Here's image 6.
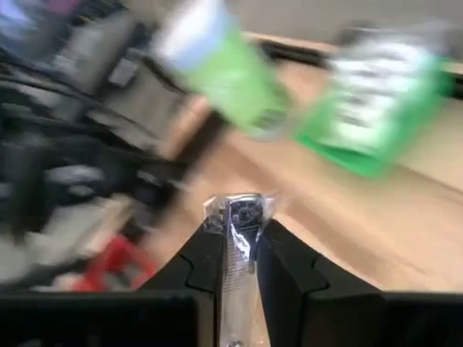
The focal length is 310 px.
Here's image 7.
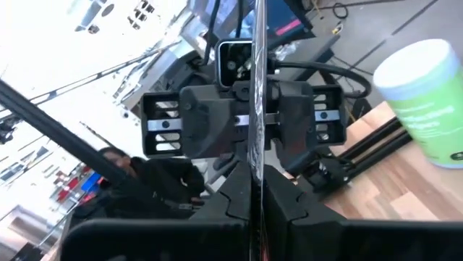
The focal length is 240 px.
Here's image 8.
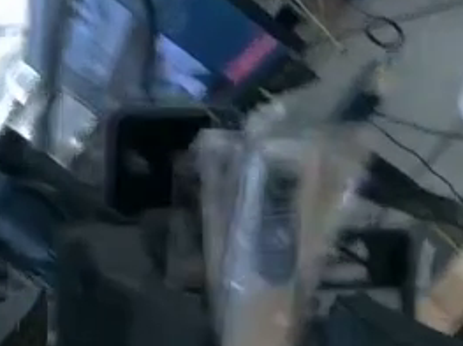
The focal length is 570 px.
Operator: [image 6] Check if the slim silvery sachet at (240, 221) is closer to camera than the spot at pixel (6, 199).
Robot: yes
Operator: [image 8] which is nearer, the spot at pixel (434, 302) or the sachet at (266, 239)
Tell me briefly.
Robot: Going with the sachet at (266, 239).
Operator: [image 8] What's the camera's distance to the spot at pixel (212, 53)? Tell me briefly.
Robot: 85.5 centimetres, roughly.
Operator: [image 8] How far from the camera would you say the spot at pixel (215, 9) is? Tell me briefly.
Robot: The depth is 77.3 centimetres.
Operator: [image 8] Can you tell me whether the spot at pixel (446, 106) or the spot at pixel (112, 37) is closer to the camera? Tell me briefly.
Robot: That would be the spot at pixel (112, 37).
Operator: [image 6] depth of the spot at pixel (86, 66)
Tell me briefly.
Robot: 95.2 centimetres, roughly.
